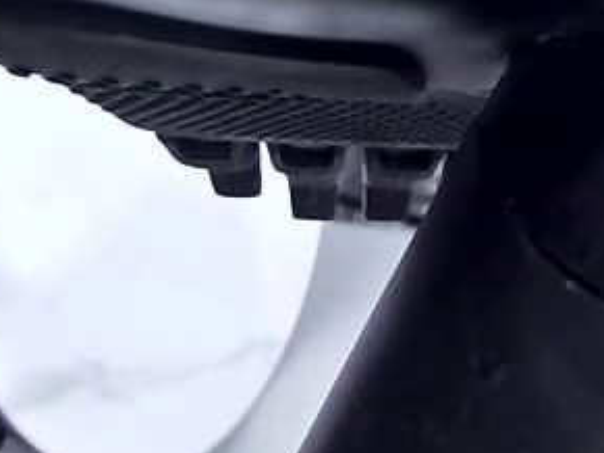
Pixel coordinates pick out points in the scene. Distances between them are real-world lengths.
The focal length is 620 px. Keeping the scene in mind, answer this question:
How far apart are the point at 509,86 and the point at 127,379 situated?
649mm

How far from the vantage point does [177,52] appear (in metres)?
0.059

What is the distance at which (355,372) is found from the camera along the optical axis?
63mm

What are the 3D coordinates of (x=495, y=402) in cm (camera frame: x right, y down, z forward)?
(1.7, 1.6, 5.2)

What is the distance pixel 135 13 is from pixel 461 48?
0.027 m

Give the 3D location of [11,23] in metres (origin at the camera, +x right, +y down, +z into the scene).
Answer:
(-0.023, -0.016, 0.056)

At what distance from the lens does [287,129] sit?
3.66 inches

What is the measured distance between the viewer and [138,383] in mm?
672

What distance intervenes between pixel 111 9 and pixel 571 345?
0.047 meters

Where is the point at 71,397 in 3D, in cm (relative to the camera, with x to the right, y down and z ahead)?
(-20.5, 15.6, 58.2)

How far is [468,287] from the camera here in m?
0.054

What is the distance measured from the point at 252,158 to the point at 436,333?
0.090m

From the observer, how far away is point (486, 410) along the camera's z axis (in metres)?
0.052

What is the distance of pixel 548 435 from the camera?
0.050 metres

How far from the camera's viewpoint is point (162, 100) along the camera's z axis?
8.2 cm

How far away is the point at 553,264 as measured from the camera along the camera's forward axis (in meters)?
0.051
